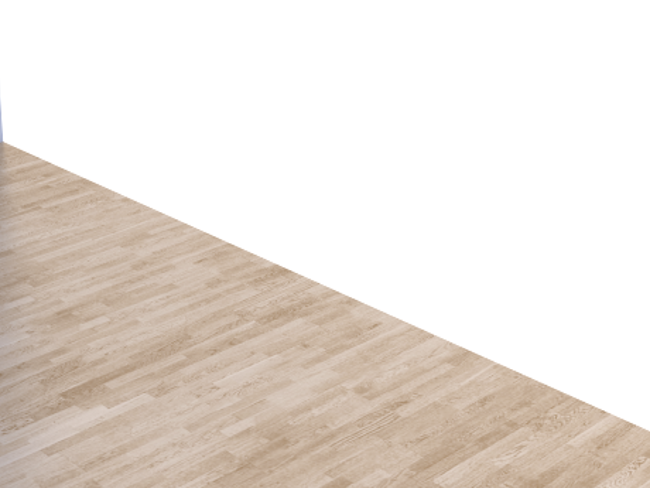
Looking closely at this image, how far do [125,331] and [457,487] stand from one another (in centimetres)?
95

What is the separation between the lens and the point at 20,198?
12.5ft

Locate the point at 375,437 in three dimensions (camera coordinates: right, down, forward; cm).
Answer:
(10, 40, 266)

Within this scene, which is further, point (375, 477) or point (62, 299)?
point (62, 299)

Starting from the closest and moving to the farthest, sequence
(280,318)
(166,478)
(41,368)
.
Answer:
(166,478)
(41,368)
(280,318)

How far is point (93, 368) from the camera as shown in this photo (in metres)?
2.87

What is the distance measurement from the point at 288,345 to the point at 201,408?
350 millimetres

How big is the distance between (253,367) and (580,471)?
761 mm

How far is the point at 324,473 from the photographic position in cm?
253

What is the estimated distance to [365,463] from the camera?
101 inches

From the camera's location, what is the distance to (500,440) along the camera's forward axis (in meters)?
2.67

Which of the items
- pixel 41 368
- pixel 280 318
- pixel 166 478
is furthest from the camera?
pixel 280 318

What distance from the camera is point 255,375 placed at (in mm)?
2871

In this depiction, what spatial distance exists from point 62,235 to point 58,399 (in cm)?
91

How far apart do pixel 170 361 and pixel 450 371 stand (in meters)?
0.64

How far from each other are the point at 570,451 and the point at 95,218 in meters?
1.64

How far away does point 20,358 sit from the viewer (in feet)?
9.49

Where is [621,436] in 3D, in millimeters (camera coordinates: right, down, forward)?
(610, 398, 2711)

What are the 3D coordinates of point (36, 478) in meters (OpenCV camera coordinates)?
(-0.57, 0.47, 2.46)

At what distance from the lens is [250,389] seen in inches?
111

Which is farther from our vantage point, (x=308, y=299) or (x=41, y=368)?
(x=308, y=299)

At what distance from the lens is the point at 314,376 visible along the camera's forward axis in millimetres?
2879

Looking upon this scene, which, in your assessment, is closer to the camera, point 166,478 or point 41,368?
point 166,478
